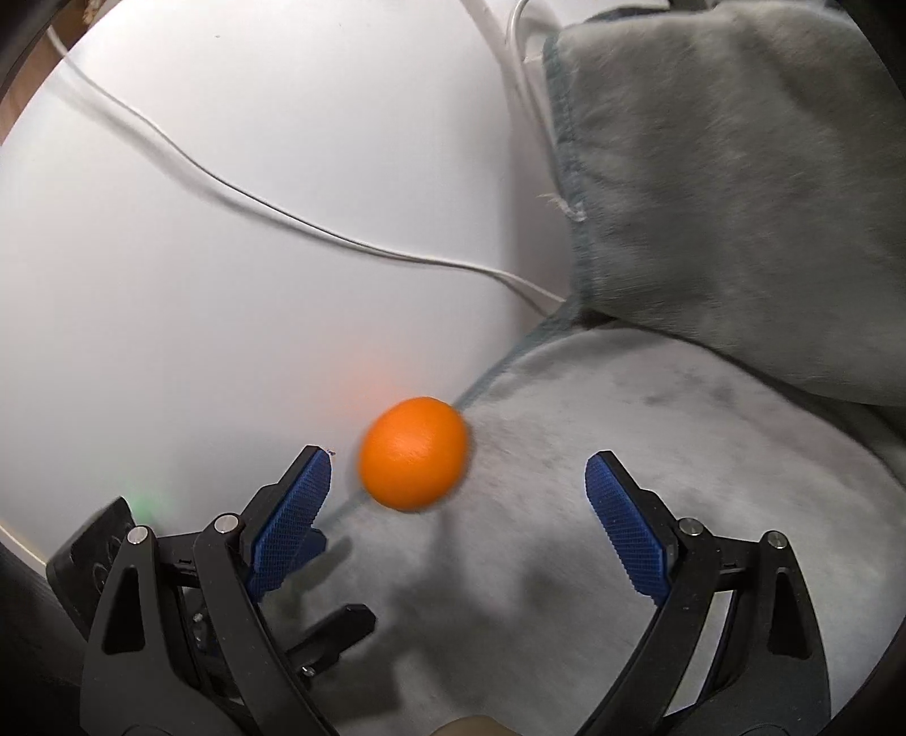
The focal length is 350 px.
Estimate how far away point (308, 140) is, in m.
0.145
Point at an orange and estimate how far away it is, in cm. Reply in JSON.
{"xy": [413, 456], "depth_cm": 18.5}
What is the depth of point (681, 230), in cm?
13.9
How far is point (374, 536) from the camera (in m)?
0.208
